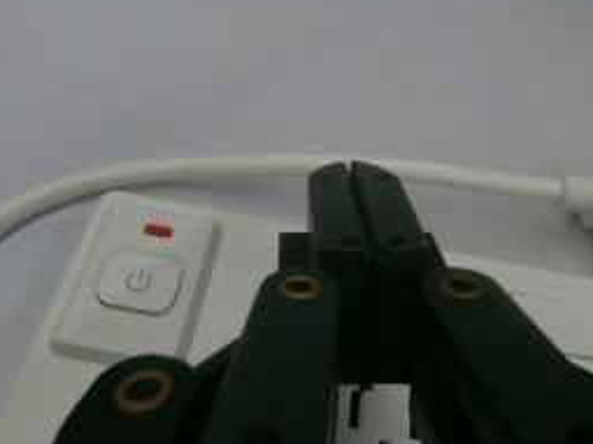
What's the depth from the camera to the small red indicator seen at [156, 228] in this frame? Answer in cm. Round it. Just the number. 12
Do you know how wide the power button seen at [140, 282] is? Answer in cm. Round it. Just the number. 2
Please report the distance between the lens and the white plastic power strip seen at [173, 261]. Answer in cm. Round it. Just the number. 12
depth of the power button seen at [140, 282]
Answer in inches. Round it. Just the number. 5
